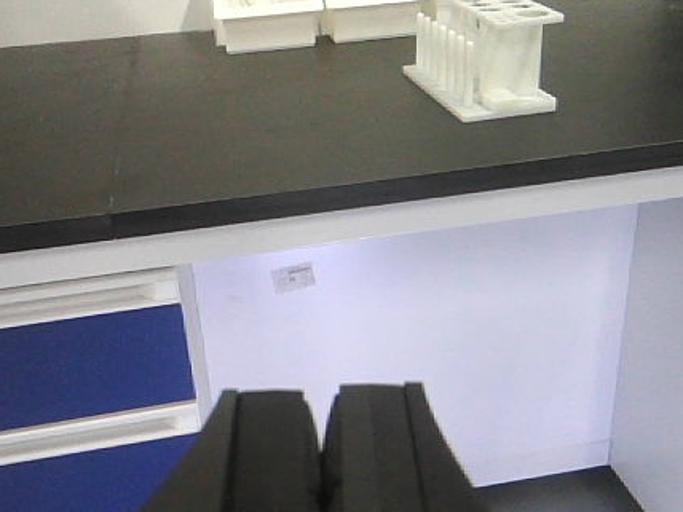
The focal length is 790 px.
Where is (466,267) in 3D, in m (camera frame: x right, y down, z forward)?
(0.186, 0.016, 1.165)

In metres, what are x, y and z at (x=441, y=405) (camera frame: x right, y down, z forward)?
(0.162, 0.243, 1.274)

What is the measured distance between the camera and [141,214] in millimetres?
634

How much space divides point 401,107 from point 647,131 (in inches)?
9.78

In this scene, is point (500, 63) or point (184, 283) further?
point (500, 63)

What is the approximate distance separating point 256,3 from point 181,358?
0.65 meters

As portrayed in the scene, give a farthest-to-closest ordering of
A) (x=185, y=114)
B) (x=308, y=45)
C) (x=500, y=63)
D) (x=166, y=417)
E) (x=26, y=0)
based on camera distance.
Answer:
1. (x=26, y=0)
2. (x=308, y=45)
3. (x=185, y=114)
4. (x=500, y=63)
5. (x=166, y=417)

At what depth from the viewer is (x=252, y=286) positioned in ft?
3.63

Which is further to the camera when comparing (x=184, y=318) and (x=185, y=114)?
(x=185, y=114)

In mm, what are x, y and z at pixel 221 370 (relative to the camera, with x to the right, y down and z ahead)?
(-180, 172, 1162)

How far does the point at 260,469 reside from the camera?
0.10 m

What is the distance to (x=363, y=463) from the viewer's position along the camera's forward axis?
0.316ft

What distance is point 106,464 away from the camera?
74.8cm

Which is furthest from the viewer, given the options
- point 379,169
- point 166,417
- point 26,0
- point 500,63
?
point 26,0

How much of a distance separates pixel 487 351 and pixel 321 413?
0.28m

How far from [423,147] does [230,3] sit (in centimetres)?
54.0

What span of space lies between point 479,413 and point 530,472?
0.17m

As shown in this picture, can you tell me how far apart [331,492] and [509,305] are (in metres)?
1.15

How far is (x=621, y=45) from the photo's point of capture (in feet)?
3.37

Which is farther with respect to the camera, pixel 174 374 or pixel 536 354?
pixel 536 354

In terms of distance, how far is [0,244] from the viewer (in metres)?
0.63

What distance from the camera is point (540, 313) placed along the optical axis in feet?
4.03

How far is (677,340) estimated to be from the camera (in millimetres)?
1125
